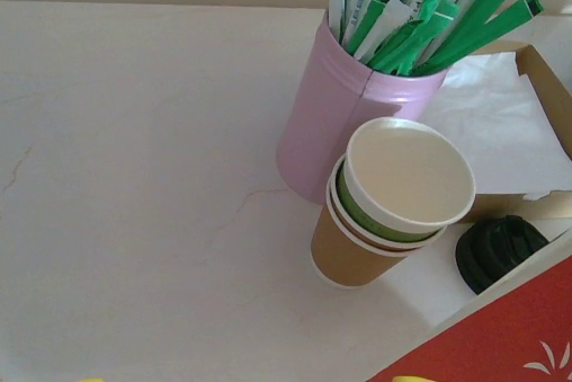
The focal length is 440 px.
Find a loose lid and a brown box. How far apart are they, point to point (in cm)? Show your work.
Loose lid: pixel (500, 254), depth ≈ 39.1 cm
Brown box: pixel (556, 101), depth ≈ 49.6 cm
Gap in the image plane ≈ 21.0 cm
Depth gap = 49.6 - 39.1 = 10.5 cm
Straight-line distance = √(gap in the image plane² + depth gap²) = √(21.0² + 10.5²) = 23.5 cm
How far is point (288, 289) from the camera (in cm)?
37.8
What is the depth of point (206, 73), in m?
0.496
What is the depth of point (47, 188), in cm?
39.2
